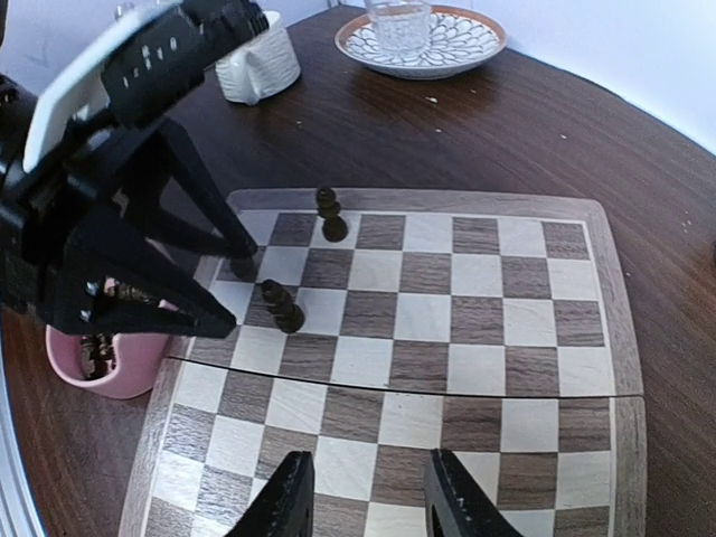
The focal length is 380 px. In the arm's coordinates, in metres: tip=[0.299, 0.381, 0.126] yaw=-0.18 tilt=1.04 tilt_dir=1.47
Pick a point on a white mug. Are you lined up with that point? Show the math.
White mug: at (262, 67)
Going straight down, the gripper lands at: (395, 483)
Error right in the image ≈ -0.119 m
Error up in the image ≈ 0.394 m
Image right, in the arm's axes = (cos(yaw), sin(yaw)) = (cos(-0.18), sin(-0.18)) = (0.984, -0.179)
Image up, in the arm's axes = (-sin(yaw), cos(yaw)) = (0.179, 0.984)
Move = error right · image right + error up · image up = -0.119 · (0.984, -0.179) + 0.394 · (0.179, 0.984) = (-0.047, 0.409) m
New position = tip + move = (0.299, 0.381) + (-0.047, 0.409) = (0.252, 0.790) m
Distance to move = √((-0.047)² + 0.409²) = 0.412 m
Lined up (within 0.02 m)? 0.412 ≥ 0.02, so no
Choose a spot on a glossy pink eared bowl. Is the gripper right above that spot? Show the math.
Glossy pink eared bowl: at (138, 351)
Going straight down, the gripper lands at: (395, 483)
Error right in the image ≈ -0.150 m
Error up in the image ≈ 0.067 m
Image right, in the arm's axes = (cos(yaw), sin(yaw)) = (cos(-0.18), sin(-0.18)) = (0.984, -0.179)
Image up, in the arm's axes = (-sin(yaw), cos(yaw)) = (0.179, 0.984)
Move = error right · image right + error up · image up = -0.150 · (0.984, -0.179) + 0.067 · (0.179, 0.984) = (-0.136, 0.093) m
New position = tip + move = (0.299, 0.381) + (-0.136, 0.093) = (0.163, 0.474) m
Distance to move = √((-0.136)² + 0.093²) = 0.165 m
Lined up (within 0.02 m)? 0.165 ≥ 0.02, so no
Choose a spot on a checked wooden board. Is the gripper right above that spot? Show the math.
Checked wooden board: at (468, 330)
Going straight down, the gripper lands at: (395, 483)
Error right in the image ≈ 0.044 m
Error up in the image ≈ 0.078 m
Image right, in the arm's axes = (cos(yaw), sin(yaw)) = (cos(-0.18), sin(-0.18)) = (0.984, -0.179)
Image up, in the arm's axes = (-sin(yaw), cos(yaw)) = (0.179, 0.984)
Move = error right · image right + error up · image up = 0.044 · (0.984, -0.179) + 0.078 · (0.179, 0.984) = (0.057, 0.069) m
New position = tip + move = (0.299, 0.381) + (0.057, 0.069) = (0.356, 0.450) m
Distance to move = √(0.057² + 0.069²) = 0.089 m
Lined up (within 0.02 m)? 0.089 ≥ 0.02, so no
